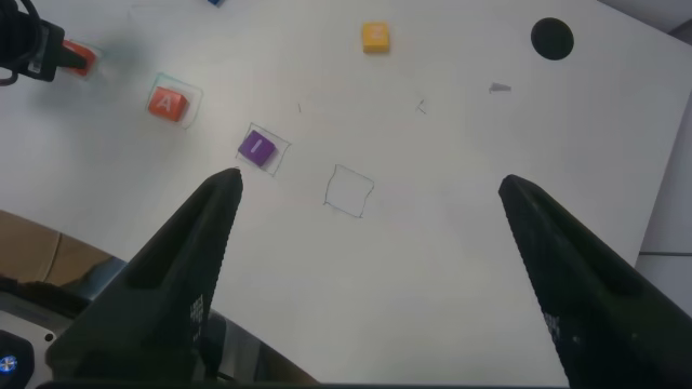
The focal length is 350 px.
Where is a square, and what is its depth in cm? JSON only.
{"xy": [257, 147], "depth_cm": 39.2}
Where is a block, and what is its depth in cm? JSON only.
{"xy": [167, 104], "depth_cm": 38.9}
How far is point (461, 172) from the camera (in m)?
0.43
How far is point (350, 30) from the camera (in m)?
0.43
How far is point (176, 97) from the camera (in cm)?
39.0
